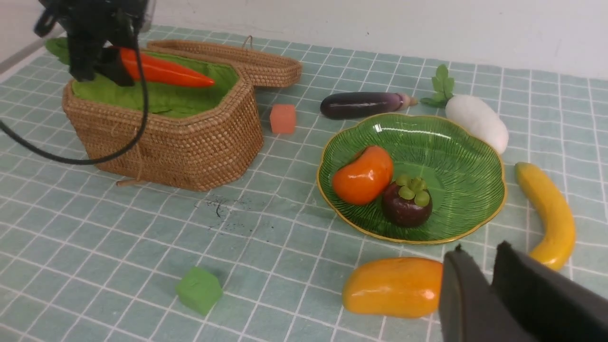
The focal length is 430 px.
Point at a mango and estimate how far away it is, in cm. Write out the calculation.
Pixel: (394, 287)
Edge pixels: (389, 316), (394, 258)
Size in pixels = √((394 - 389)² + (316 - 258)²) = 58 px
True size ≈ 6.1 cm
Distance = focal length · true size / size in pixels = 430 · 6.1 / 58 = 45.2 cm
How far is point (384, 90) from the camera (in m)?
0.787
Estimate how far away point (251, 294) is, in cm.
51.1
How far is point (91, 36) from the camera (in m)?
0.488
